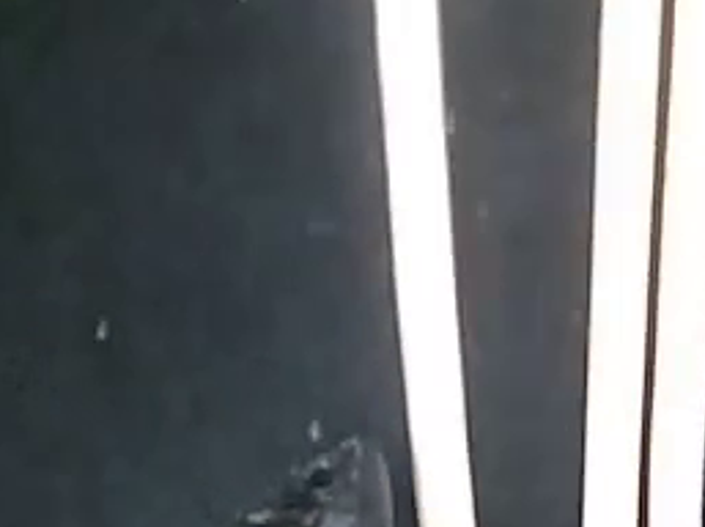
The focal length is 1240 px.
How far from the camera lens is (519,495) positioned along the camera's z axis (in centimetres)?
13.2

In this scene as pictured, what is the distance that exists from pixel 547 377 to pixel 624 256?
0.015 m

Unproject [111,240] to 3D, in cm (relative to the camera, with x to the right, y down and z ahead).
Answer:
(-2.5, -0.2, 13.2)

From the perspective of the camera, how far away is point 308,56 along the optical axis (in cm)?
12.6

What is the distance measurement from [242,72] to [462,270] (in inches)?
1.18

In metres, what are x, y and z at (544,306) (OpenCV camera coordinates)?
(0.020, 0.005, 0.130)

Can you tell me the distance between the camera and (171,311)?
134 millimetres

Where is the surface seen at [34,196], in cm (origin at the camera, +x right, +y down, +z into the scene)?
(-3.2, -0.7, 13.0)

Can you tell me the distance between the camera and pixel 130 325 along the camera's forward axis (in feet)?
0.440

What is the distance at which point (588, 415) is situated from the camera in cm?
13.1

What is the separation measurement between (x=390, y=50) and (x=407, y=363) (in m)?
0.032

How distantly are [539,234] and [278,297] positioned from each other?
1.12 inches

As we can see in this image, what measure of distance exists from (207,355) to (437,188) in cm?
3.0

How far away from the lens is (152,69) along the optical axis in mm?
127

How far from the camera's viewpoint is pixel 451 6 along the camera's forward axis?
0.409 ft

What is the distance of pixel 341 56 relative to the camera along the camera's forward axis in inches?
4.97

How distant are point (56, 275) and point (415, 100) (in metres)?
0.041

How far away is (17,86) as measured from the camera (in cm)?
12.7
